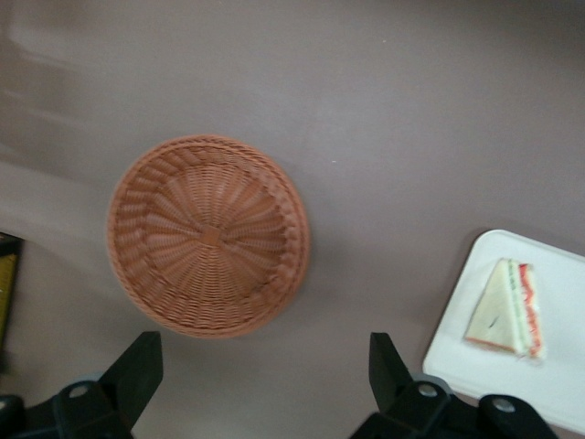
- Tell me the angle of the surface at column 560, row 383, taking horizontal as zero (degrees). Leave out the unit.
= 0
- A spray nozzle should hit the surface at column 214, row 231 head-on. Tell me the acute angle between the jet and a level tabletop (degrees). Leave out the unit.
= 87
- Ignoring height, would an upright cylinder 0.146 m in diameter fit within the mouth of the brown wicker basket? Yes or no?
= yes
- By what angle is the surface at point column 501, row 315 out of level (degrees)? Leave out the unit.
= 80
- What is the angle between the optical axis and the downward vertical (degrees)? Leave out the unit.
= 8
